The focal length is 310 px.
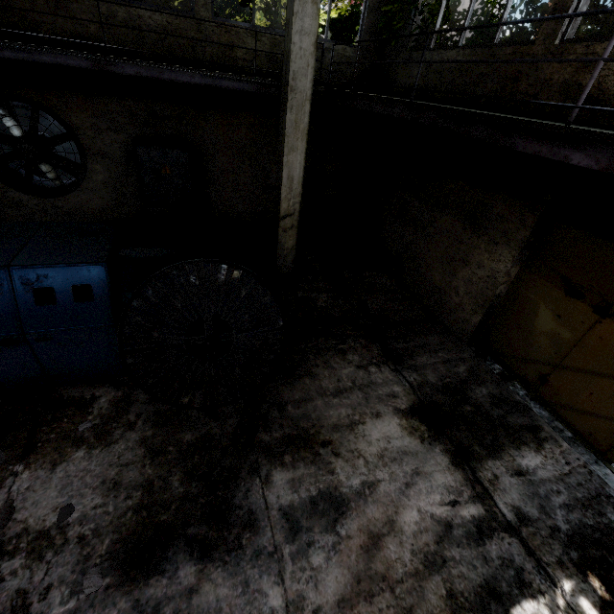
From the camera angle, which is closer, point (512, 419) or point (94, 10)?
point (512, 419)

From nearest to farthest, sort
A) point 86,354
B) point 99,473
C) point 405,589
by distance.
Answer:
point 405,589, point 99,473, point 86,354

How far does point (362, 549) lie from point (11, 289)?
5.22 meters

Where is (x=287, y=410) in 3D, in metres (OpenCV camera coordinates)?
(-0.30, 1.59, 4.74)

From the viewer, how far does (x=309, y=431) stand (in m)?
4.50

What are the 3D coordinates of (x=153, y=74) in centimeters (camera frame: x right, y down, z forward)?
(-266, -405, 534)

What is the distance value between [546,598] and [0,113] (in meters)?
12.3

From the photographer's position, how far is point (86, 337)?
4266 mm

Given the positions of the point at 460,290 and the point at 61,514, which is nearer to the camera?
the point at 61,514

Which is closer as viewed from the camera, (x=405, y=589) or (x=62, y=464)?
(x=405, y=589)

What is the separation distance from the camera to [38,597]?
2826mm

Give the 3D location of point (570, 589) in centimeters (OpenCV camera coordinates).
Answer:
(287, 308, 335)

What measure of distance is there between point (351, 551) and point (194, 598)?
5.38 ft

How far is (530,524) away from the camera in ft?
12.6

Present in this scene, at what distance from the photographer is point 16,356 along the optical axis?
411 cm

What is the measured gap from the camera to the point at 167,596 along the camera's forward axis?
9.62 ft

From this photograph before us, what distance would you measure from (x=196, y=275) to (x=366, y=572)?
12.4ft

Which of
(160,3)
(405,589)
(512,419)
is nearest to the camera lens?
(405,589)

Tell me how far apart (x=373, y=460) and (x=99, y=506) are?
3.36m

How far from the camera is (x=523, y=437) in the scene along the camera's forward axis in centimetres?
484

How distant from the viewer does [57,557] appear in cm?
306

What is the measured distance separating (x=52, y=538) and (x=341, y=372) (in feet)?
13.7

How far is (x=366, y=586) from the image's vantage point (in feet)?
10.4
